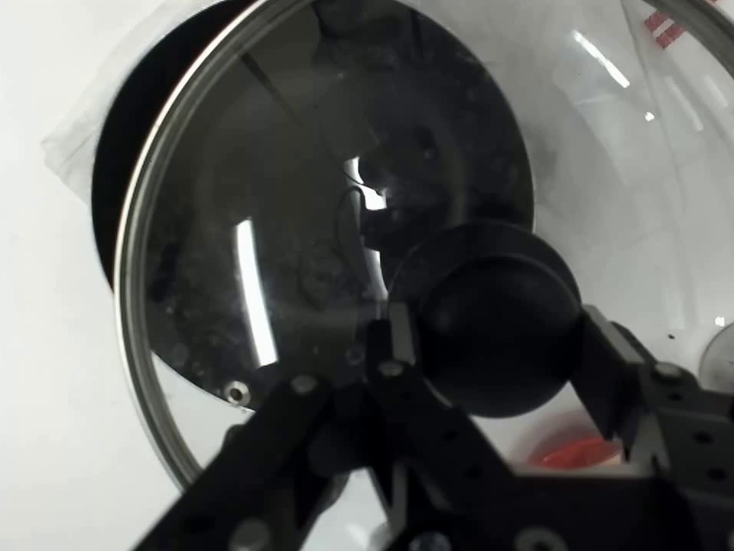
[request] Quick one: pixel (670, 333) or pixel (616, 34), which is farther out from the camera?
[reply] pixel (670, 333)
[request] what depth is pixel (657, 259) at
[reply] about 432 millimetres
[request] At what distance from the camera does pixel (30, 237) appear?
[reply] about 443 millimetres
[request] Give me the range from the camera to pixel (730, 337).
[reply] about 439 millimetres
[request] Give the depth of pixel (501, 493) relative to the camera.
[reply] about 82 millimetres
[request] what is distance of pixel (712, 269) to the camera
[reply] about 435 millimetres
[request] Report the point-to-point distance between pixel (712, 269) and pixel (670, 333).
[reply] about 60 millimetres
